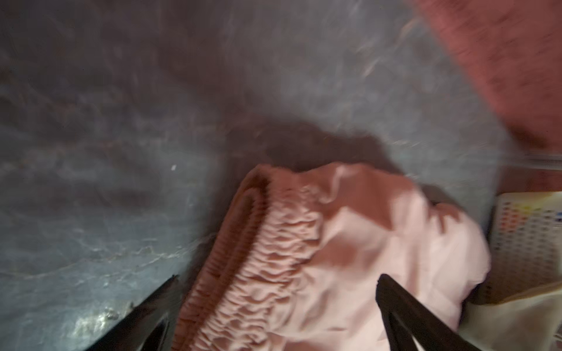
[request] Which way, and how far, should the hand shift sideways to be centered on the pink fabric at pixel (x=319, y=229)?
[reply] Right 1.1 inches
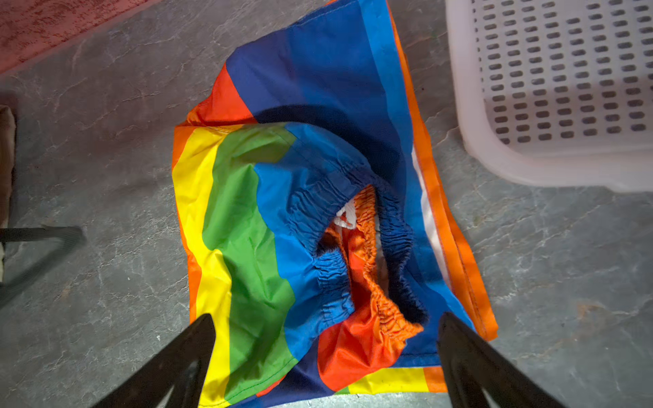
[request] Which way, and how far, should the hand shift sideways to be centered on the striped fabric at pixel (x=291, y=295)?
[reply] Left 0.8 inches
